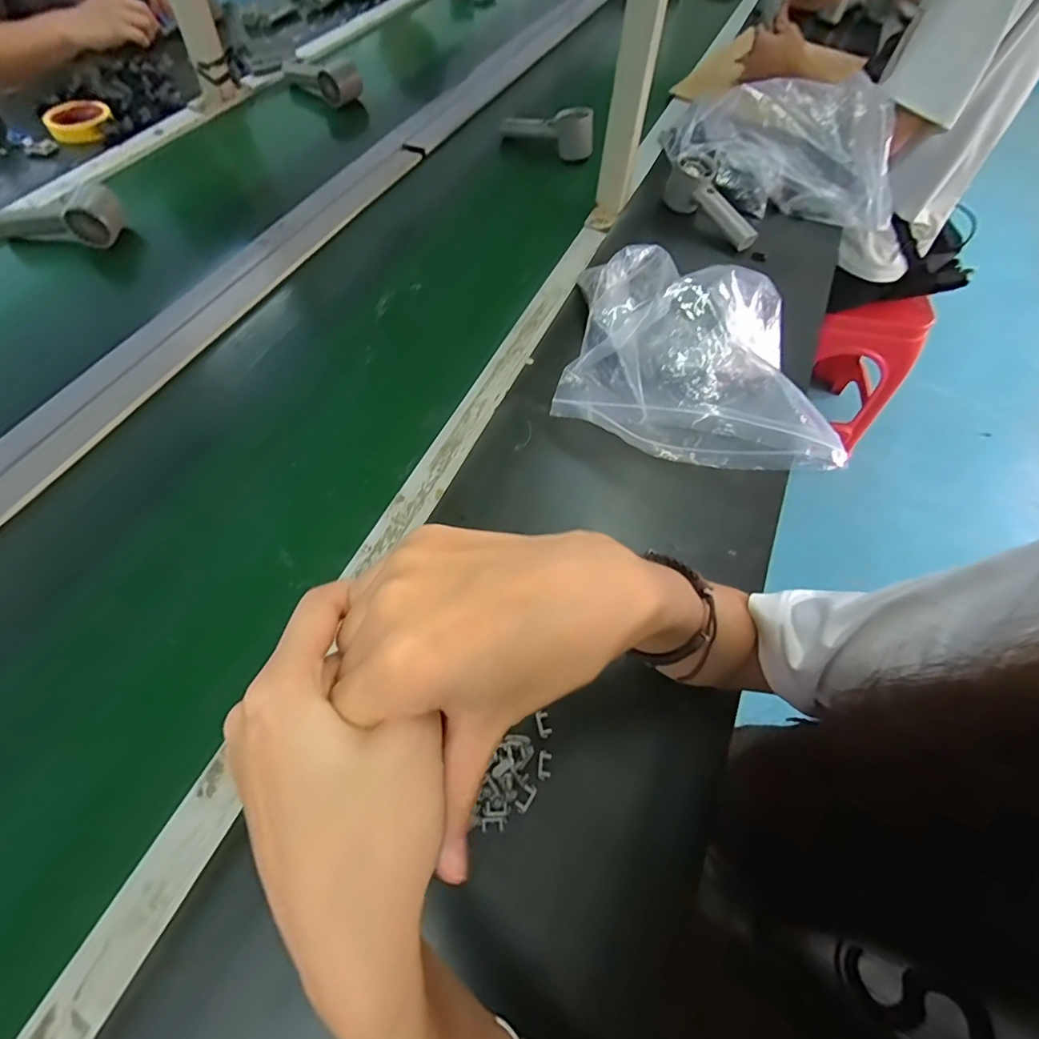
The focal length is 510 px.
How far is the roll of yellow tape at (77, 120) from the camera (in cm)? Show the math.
Opposite edges: (42, 122), (113, 119)
Physical size ≈ 11.0 cm
Size in the image = √((113 - 42)² + (122 - 119)²) = 71 px
Depth = focal length × physical size / size in the image = 510 × 11.0 / 71 = 79.0 cm
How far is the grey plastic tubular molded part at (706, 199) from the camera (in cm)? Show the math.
Opposite edges: (671, 163), (748, 249)
Physical size ≈ 16.5 cm
Size in the image = √((748 - 671)² + (249 - 163)²) = 115 px
Depth = focal length × physical size / size in the image = 510 × 16.5 / 115 = 73.2 cm
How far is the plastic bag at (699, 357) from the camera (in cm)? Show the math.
Opposite edges: (550, 412), (822, 414)
Physical size ≈ 28.3 cm
Size in the image = √((822 - 550)² + (414 - 412)²) = 272 px
Depth = focal length × physical size / size in the image = 510 × 28.3 / 272 = 53.1 cm
